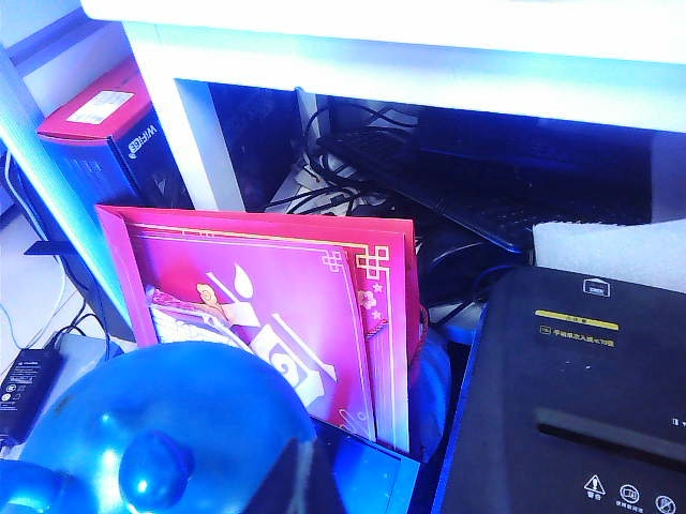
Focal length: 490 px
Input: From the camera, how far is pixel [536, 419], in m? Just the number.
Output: 0.366
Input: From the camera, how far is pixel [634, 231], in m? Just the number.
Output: 0.441
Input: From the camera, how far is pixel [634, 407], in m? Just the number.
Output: 0.361
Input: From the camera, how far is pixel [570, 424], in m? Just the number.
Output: 0.359
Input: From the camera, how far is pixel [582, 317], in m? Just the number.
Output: 0.424
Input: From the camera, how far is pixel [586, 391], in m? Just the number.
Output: 0.376
